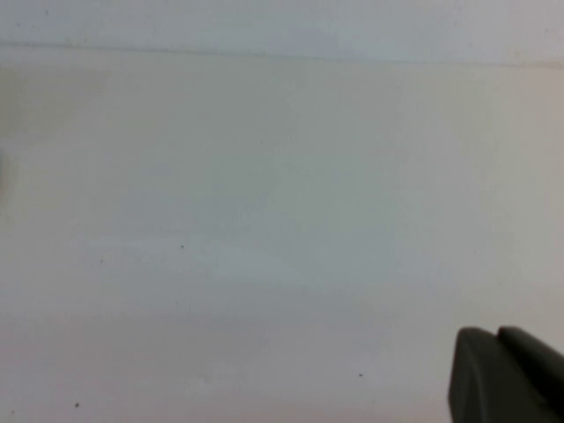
Is the spot at pixel (554, 120) nearer to the camera than the spot at pixel (253, 277), or the other way round?
The spot at pixel (253, 277).
Estimate depth: the spot at pixel (67, 214).
0.339 meters.
I'm trying to tell which is farther from the camera, the spot at pixel (418, 174) or the spot at pixel (423, 321).
The spot at pixel (418, 174).
Can you tell if the spot at pixel (461, 55) is closer to the camera than the spot at pixel (86, 181)?
Nope.
What's the distance between the spot at pixel (423, 321) and the spot at pixel (461, 55)?
0.358 meters.
Measure how far the spot at pixel (67, 214) and the spot at pixel (86, 181) are from each other.
0.033 meters.
